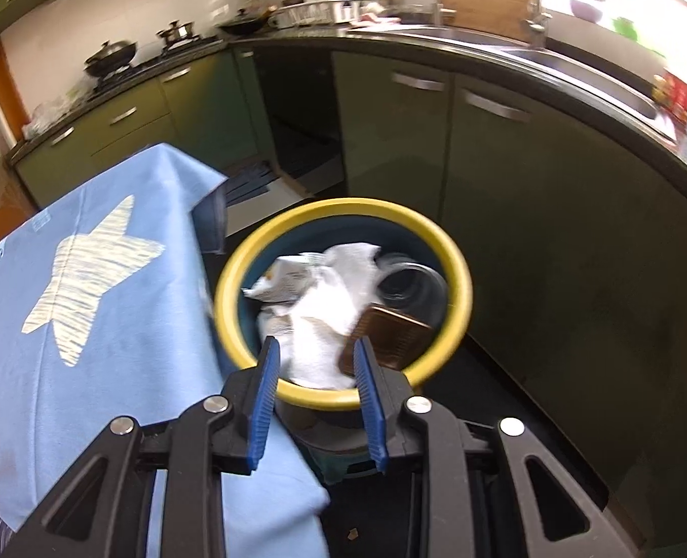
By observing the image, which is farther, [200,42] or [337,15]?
[200,42]

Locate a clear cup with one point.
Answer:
(413, 284)

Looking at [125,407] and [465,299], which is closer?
[125,407]

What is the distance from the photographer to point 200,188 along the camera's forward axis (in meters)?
0.44

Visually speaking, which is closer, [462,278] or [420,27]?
[462,278]

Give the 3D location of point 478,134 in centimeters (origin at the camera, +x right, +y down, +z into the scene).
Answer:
(24.9, -25.5, 48.3)

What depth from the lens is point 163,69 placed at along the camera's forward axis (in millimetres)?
1028

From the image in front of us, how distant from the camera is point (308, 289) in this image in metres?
0.31

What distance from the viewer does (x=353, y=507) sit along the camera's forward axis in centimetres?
63.5

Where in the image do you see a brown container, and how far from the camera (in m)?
(390, 337), 0.268 m

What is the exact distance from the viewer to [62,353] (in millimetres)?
187

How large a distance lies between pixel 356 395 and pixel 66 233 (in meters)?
0.42

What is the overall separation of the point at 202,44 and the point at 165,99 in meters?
0.38

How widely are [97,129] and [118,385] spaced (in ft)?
4.95

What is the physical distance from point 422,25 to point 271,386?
3.643ft

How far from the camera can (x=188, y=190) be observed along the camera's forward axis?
42.3cm

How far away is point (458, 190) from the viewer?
610 mm

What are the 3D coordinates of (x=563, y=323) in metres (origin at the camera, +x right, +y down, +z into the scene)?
(0.446, 0.091, 0.511)

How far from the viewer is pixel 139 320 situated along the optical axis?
0.21 meters
